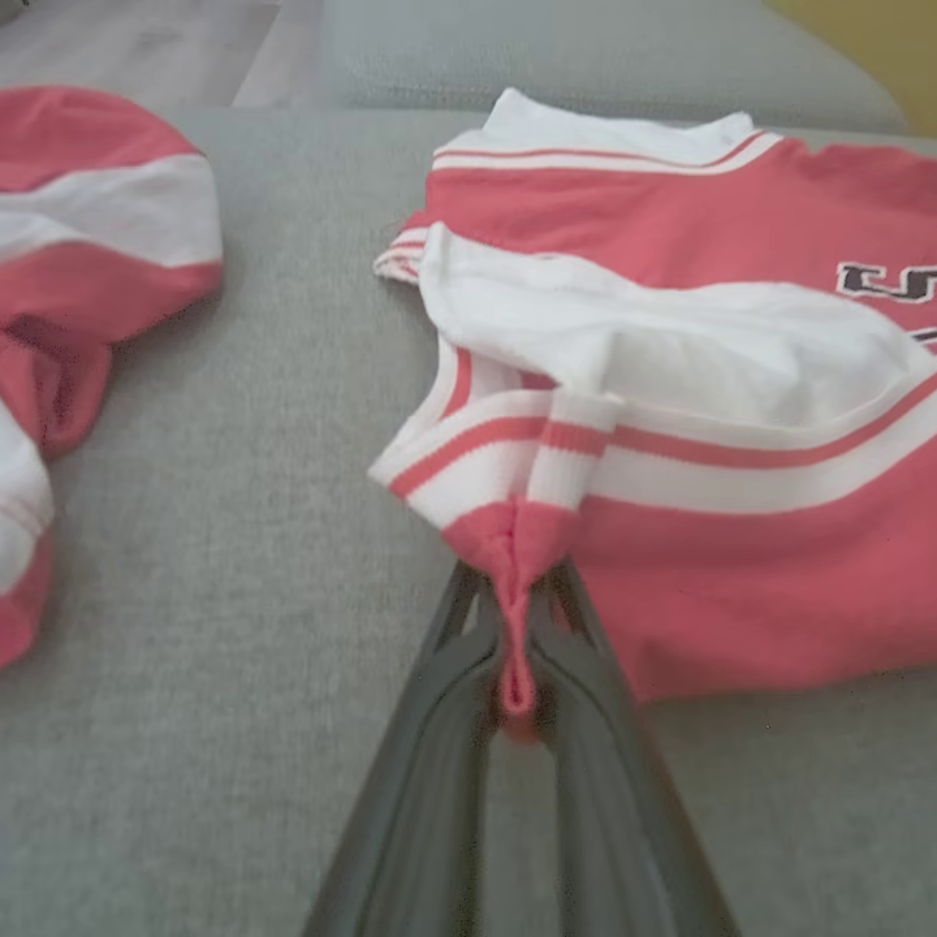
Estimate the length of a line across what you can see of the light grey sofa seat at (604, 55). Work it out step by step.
Real size ≈ 53.8 cm
Opposite edges: (323, 41), (859, 68)
Apparent size = √((859 − 323)² + (68 − 41)²) = 537 px
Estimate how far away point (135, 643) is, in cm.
13.0
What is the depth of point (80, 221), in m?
0.166
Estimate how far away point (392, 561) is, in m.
0.146
